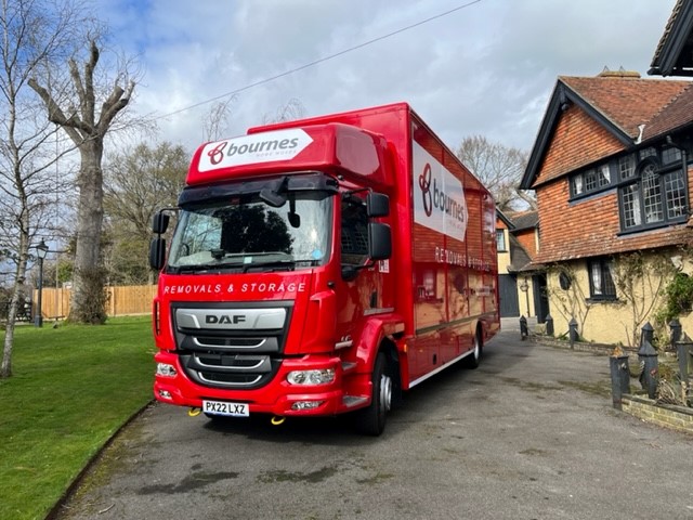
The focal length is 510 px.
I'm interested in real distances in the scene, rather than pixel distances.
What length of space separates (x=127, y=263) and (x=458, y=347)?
37.1 metres

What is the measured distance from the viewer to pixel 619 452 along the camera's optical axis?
5.15 meters

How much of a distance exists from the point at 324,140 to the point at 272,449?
3.19m

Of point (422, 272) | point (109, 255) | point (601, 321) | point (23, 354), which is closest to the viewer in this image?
point (422, 272)

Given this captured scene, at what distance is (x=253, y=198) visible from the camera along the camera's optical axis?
525cm

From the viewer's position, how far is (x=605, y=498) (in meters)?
4.00

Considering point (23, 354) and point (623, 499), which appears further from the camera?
point (23, 354)

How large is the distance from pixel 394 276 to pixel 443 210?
205 cm

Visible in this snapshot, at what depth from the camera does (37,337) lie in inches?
613

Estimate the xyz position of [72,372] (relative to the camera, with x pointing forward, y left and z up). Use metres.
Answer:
(9.32, 4.98, -2.03)

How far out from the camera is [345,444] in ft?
17.6

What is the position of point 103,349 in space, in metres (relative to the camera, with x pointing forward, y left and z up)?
(12.42, 5.88, -2.16)

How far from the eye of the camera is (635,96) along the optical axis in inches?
601

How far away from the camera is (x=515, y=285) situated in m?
30.2

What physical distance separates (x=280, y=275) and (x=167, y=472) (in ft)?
6.76

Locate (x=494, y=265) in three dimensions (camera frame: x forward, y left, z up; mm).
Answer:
(12055, -3468, -140)

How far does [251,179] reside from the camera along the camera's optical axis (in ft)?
17.6

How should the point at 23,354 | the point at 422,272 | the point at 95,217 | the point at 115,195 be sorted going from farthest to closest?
the point at 115,195, the point at 95,217, the point at 23,354, the point at 422,272

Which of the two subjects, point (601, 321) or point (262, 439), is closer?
point (262, 439)

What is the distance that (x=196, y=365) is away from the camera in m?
5.06

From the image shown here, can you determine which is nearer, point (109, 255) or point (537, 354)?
point (537, 354)

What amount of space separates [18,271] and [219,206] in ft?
16.9

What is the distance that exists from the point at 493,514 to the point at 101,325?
1989 centimetres
